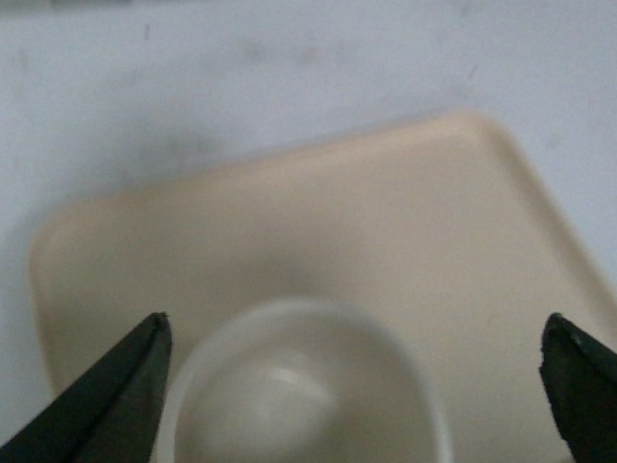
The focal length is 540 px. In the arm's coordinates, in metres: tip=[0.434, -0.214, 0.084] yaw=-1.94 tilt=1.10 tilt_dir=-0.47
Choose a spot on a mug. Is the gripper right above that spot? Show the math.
Mug: at (305, 412)
Where the gripper would land: (232, 445)
Gap right in the picture ≈ 0.032 m
Gap up in the picture ≈ 0.016 m
Picture right, in the arm's axes = (cos(yaw), sin(yaw)) = (cos(-1.94), sin(-1.94)) = (-0.361, -0.933)
Picture up, in the arm's axes = (-sin(yaw), cos(yaw)) = (0.933, -0.361)
Move = gap right × picture right + gap up × picture up = 0.032 × (-0.361, -0.933) + 0.016 × (0.933, -0.361) = (0.003, -0.036) m
New position = tip + move = (0.434, -0.214) + (0.003, -0.036) = (0.437, -0.250) m
Distance to move = √(0.003² + (-0.036)²) = 0.036 m
Lined up (within 0.02 m)? 0.036 ≥ 0.02, so no
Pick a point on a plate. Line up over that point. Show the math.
Plate: at (406, 209)
Where the gripper would land: (232, 445)
Gap right in the picture ≈ 0.094 m
Gap up in the picture ≈ 0.134 m
Picture right, in the arm's axes = (cos(yaw), sin(yaw)) = (cos(-1.94), sin(-1.94)) = (-0.361, -0.933)
Picture up, in the arm's axes = (-sin(yaw), cos(yaw)) = (0.933, -0.361)
Move = gap right × picture right + gap up × picture up = 0.094 × (-0.361, -0.933) + 0.134 × (0.933, -0.361) = (0.091, -0.136) m
New position = tip + move = (0.434, -0.214) + (0.091, -0.136) = (0.525, -0.350) m
Distance to move = √(0.091² + (-0.136)²) = 0.164 m
Lined up before the move (within 0.02 m)? 0.164 ≥ 0.02, so no
